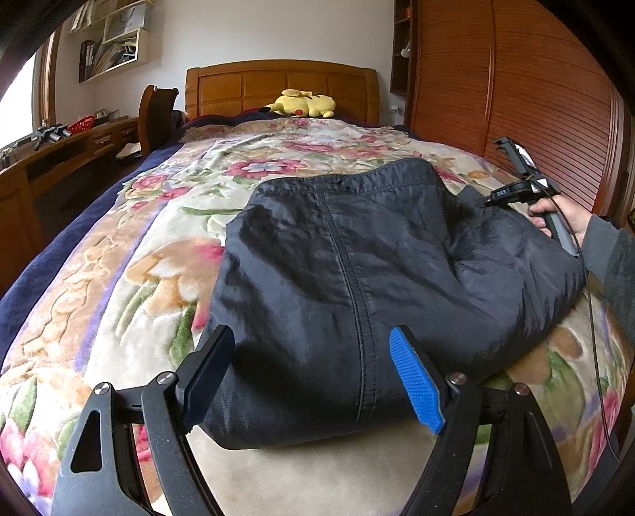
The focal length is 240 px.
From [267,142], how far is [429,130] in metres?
1.044

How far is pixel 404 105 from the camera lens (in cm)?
161.2

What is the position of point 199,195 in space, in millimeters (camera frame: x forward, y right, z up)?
(414, -211, 135)

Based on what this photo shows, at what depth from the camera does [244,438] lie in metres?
0.095

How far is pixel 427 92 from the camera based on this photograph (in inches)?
44.49

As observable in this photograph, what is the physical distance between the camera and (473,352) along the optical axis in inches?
4.73

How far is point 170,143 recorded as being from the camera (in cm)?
94.8

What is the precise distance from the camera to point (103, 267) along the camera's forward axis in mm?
239

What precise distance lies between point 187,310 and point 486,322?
9.48 inches

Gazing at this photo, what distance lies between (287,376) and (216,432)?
0.047 m

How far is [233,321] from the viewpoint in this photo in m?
0.129

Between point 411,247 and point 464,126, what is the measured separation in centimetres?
129.0

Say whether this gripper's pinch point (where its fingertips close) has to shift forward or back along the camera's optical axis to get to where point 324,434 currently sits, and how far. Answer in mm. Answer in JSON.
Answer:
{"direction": "back", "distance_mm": 25}

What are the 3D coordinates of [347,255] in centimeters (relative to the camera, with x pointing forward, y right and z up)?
(18.1, 2.7, 0.9)

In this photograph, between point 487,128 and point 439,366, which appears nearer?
point 439,366

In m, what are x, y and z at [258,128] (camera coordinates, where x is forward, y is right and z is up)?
(1.157, -0.286, 0.756)

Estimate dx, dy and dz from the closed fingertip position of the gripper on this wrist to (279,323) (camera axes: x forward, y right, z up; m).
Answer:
(-0.001, -0.017, 0.004)

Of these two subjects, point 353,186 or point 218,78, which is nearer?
point 353,186

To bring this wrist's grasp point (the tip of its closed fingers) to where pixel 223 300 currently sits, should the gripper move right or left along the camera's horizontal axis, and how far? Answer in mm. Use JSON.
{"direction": "left", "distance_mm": 53}

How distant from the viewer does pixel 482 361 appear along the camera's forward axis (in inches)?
4.72

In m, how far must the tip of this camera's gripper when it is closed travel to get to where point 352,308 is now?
0.028

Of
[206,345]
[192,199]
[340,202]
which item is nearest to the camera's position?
[206,345]

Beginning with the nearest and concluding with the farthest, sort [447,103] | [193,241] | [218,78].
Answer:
[193,241]
[447,103]
[218,78]

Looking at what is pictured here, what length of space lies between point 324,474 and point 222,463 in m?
0.058

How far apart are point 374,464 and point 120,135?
5.994 ft

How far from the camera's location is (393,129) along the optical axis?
4.617 feet

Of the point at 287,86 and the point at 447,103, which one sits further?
the point at 287,86
